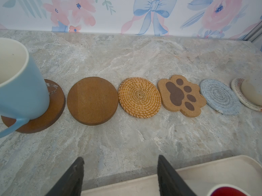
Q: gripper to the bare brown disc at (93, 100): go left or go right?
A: Left
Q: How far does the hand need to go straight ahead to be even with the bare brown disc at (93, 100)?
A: About 15.3 centimeters
